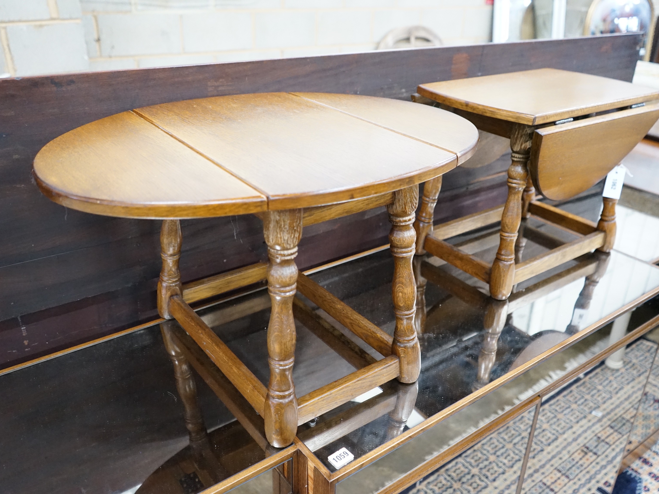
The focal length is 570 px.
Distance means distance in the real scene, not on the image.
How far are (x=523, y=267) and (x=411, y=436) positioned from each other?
0.58m

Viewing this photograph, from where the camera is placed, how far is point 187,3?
2395 mm

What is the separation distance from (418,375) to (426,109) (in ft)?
1.76

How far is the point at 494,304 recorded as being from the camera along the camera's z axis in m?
1.41

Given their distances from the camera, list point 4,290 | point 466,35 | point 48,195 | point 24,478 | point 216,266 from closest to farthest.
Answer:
1. point 48,195
2. point 24,478
3. point 4,290
4. point 216,266
5. point 466,35

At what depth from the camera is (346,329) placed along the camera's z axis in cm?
129

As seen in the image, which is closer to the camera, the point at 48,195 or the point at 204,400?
the point at 48,195

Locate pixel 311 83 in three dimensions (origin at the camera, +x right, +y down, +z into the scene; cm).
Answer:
(-4, -39, 135)

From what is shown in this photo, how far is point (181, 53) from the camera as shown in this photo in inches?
96.7

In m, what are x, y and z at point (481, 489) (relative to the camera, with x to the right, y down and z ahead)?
(0.32, 0.51, 1.20)

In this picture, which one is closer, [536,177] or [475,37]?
[536,177]

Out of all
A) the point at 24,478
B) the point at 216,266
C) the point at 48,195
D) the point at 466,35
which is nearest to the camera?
the point at 48,195

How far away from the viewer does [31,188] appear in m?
1.09

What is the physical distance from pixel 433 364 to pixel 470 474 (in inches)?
9.0

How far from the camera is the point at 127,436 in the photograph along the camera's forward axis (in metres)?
1.02

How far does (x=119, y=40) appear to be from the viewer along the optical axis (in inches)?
89.5

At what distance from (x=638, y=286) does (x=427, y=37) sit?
2141 millimetres

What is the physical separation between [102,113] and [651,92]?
1271 millimetres

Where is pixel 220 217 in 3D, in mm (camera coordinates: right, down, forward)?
(-258, -71, 1363)

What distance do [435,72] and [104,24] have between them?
4.51 ft

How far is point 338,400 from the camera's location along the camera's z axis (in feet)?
3.26

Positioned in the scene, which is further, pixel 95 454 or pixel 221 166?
pixel 95 454

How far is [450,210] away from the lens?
185cm
